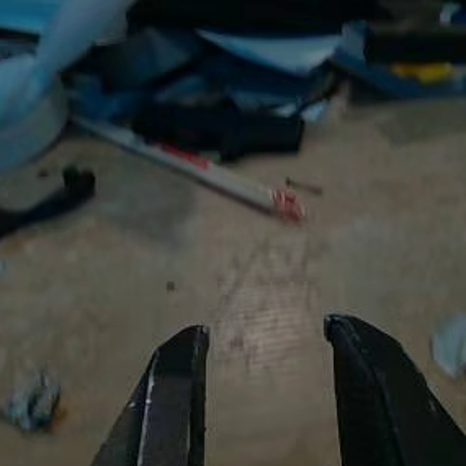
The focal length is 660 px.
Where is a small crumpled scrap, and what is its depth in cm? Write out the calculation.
Pixel: (33, 399)
Endpoints: (14, 427), (57, 384)
Apparent size = √((57 - 14)² + (427 - 384)²) = 61 px
True size ≈ 2.0 cm
Depth = focal length × true size / apparent size = 660 × 2.0 / 61 = 21.6 cm
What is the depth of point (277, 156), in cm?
34.1
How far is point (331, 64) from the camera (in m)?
0.379
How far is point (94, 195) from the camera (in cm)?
33.7
